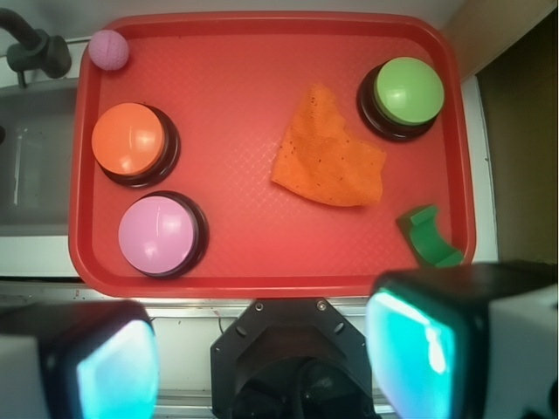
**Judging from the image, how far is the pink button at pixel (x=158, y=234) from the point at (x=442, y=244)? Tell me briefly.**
Estimated: 0.277 metres.

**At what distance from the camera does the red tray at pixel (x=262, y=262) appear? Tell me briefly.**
Roughly 0.290 metres from the viewpoint.

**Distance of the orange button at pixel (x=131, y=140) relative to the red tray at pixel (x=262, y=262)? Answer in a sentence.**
The distance is about 0.171 metres.

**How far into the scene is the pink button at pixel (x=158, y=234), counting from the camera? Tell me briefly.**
Close to 0.253 metres.

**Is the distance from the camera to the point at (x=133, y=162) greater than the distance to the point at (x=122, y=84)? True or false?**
false

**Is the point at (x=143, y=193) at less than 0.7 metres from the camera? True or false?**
true

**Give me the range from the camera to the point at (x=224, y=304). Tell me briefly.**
0.284 metres, roughly.

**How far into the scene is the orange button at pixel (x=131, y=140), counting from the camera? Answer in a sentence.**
It's 0.266 metres away.

